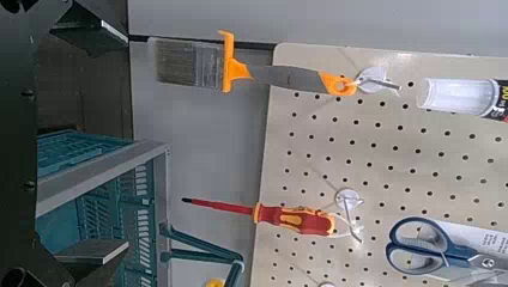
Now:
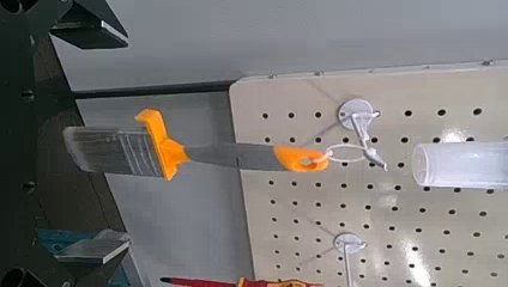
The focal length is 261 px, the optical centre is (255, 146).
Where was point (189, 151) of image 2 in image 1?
[250, 68]
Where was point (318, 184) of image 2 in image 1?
[331, 139]
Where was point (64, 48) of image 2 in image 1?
out of view
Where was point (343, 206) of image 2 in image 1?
[348, 162]
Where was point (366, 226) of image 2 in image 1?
[365, 183]
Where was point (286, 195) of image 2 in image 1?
[302, 147]
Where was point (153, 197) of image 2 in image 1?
[174, 147]
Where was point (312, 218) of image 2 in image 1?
[320, 171]
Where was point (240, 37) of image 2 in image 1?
[289, 12]
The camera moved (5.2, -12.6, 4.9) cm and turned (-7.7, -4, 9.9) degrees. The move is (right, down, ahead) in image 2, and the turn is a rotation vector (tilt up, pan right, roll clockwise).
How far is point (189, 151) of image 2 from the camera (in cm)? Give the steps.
Match in image 1: (250, 68)
Lens distortion: small
Without the rotation = (250, 68) rotated by (7.7, 4, -9.9) degrees = (251, 29)
Disparity in y = 29 − 151 = -122 px
Pixels from centre = 29 − 146 = -117 px
Depth = (focal length × move down − pixels from centre × move ahead) / disparity = (261 × (-12.6) − (-117) × 4.9) / (-122) = (-3288.6 − (-573.3)) / (-122) = -2715.3 / (-122) = 22.3 cm
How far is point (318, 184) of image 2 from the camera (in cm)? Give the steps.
Match in image 1: (331, 139)
Lens distortion: small
Without the rotation = (331, 139) rotated by (7.7, 4, -9.9) degrees = (347, 88)
Disparity in y = 88 − 184 = -96 px
Pixels from centre = 88 − 146 = -58 px
Depth = (focal length × move down − pixels from centre × move ahead) / disparity = (261 × (-12.6) − (-58) × 4.9) / (-96) = (-3288.6 − (-284.2)) / (-96) = -3004.4 / (-96) = 31.3 cm
